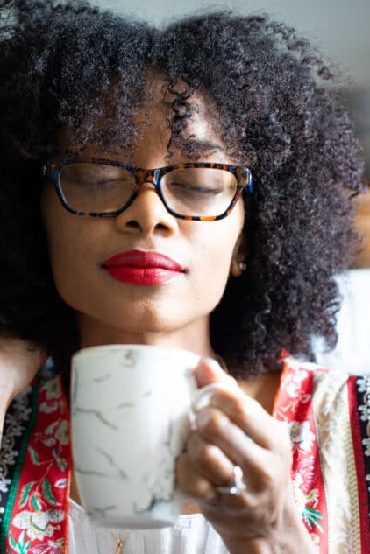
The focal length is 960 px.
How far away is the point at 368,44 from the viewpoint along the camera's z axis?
1419 millimetres

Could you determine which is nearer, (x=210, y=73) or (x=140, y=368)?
(x=140, y=368)

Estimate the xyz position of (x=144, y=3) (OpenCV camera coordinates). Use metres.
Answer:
(-0.06, -0.40, 1.38)

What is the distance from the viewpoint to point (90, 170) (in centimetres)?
84

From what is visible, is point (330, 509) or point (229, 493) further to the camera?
point (330, 509)

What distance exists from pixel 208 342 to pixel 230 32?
1.01 feet

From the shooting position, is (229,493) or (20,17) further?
(20,17)

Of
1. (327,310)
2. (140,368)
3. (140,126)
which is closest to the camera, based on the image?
(140,368)

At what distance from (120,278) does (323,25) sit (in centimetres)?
74

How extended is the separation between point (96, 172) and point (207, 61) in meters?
0.15

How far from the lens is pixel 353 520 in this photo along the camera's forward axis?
0.90 m

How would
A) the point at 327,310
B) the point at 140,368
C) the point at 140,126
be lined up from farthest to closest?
the point at 327,310, the point at 140,126, the point at 140,368

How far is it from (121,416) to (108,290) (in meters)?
0.26

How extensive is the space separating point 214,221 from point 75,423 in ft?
0.97

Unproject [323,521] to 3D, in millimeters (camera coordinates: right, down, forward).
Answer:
(128, 227, 895)

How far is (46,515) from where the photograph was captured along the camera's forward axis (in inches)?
36.1

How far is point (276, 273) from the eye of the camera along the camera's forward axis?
3.18 feet

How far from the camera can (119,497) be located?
587 millimetres

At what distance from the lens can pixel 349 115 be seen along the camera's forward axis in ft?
3.87

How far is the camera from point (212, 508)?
63cm

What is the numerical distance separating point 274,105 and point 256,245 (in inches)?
5.5

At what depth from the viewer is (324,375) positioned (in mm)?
999

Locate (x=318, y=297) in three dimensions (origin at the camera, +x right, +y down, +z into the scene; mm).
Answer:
(142, 21, 1019)
